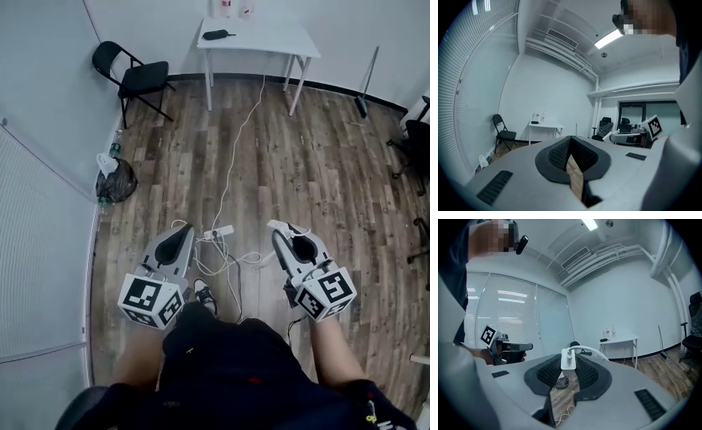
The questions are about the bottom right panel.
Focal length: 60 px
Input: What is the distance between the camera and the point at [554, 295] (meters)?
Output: 1.722 m
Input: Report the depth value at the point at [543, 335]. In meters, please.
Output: 1.229 m
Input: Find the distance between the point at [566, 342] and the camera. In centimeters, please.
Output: 169.1 cm
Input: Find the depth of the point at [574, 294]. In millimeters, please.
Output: 2266 mm
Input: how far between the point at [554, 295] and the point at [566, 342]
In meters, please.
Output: 1.381 m
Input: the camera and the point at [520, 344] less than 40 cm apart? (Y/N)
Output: Y
